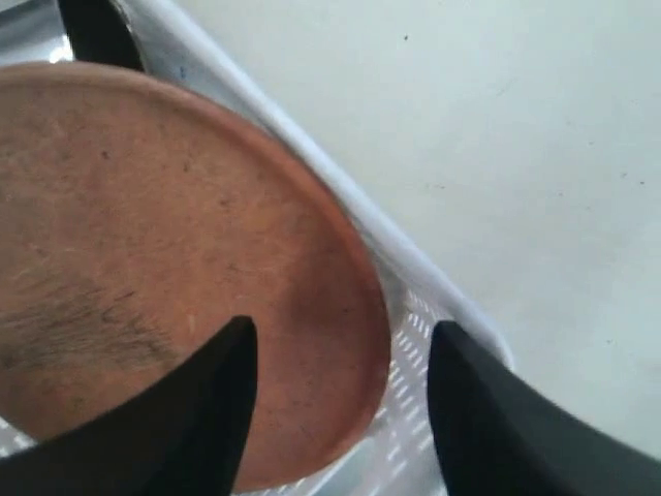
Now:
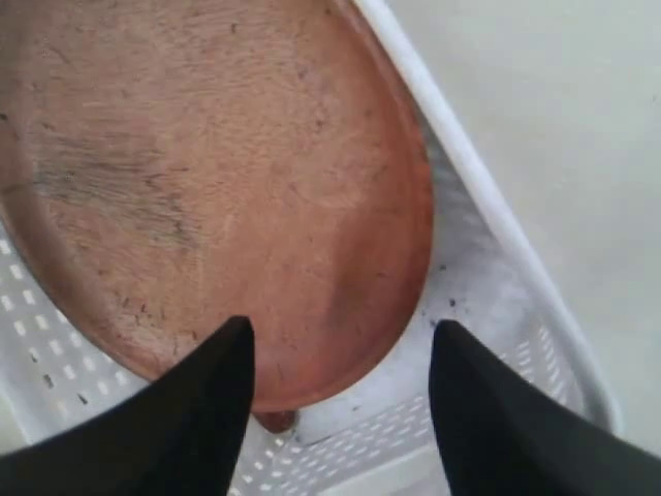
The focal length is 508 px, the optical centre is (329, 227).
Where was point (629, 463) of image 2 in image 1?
on the gripper
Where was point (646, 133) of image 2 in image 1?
[422, 218]
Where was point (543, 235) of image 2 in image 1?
hidden
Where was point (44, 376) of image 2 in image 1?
out of view
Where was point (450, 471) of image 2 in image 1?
on the gripper
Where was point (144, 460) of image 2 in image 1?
on the gripper
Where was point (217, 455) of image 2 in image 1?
on the gripper
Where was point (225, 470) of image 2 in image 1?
on the gripper
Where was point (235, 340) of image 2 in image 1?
on the gripper
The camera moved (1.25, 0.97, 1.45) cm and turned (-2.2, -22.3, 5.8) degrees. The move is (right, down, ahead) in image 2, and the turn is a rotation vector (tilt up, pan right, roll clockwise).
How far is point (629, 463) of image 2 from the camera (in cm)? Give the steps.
Same point in image 1: it moves with the camera, so can't triangulate
Estimated depth ≈ 6.4 cm
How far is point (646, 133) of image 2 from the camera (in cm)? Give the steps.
Same point in image 1: (422, 218)
Lens distortion: small
With the camera's turn undone = (422, 218) rotated by (2.2, 22.3, -5.8) degrees = (652, 173)
Shift in y = 173 - 133 = 40 px
Pixels from centre = 173 - 227 = -54 px
Depth = (focal length · move down - pixels from centre · move ahead) / shift = (508 · 0.97 - (-54) · 1.45) / 40 = (492.76 - (-78.3)) / 40 = 571.06 / 40 = 14.3 cm
